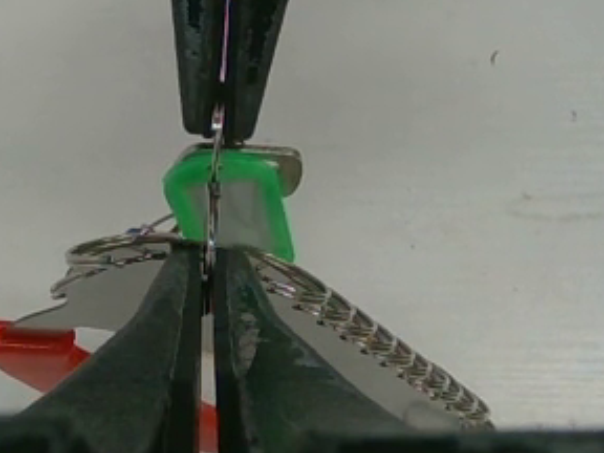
(1) What's the z-distance of the point at [252, 414] from the camera?
A: 7.8 cm B: 12.5 cm C: 19.9 cm D: 4.9 cm
Solution: A
(2) What's the z-distance of the point at [487, 26] from the camera?
A: 33.8 cm B: 50.8 cm
Solution: A
(3) What's the z-distance of the point at [527, 175] from the camera?
A: 97.8 cm B: 30.7 cm C: 54.8 cm
Solution: B
(4) What's the z-distance of the point at [307, 36] from the camera?
A: 34.5 cm B: 20.0 cm
Solution: A
